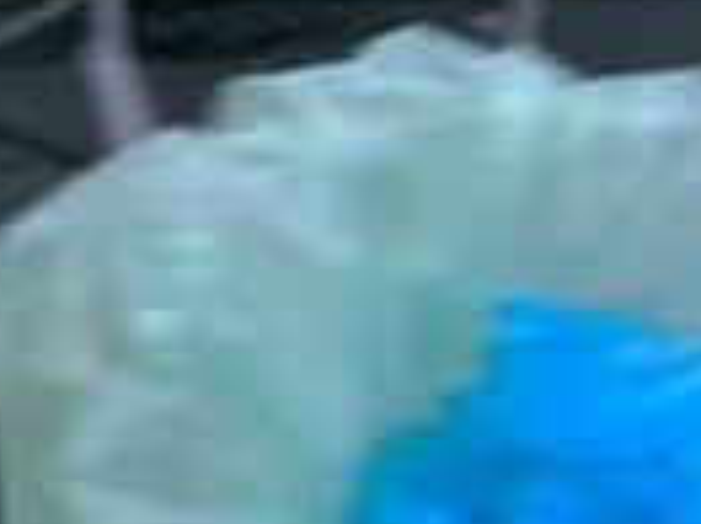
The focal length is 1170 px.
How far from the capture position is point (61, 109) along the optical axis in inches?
78.00

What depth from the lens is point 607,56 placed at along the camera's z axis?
7.979 ft

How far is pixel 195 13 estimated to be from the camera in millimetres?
2350

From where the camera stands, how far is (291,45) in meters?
2.284

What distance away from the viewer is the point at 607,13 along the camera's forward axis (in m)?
2.625
